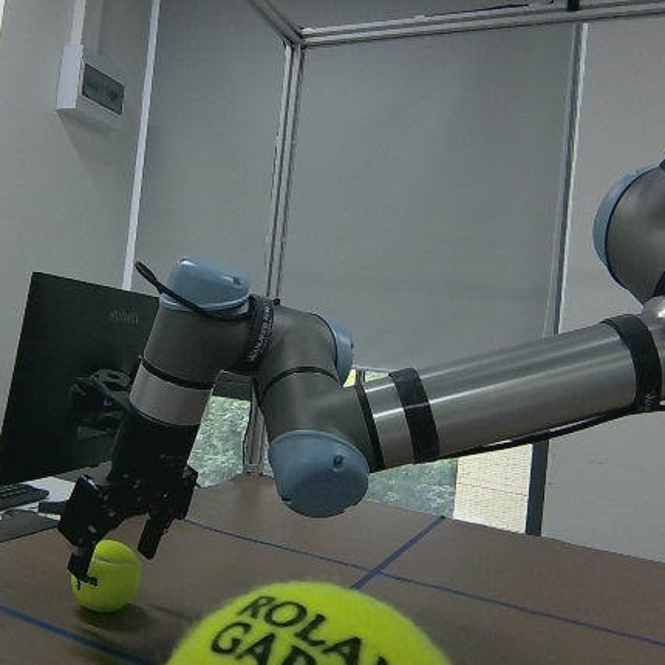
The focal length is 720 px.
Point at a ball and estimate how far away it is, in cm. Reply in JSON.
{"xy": [115, 565], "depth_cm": 70.9}
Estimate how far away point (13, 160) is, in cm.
250.6
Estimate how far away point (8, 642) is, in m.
0.629
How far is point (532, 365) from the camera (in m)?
0.586
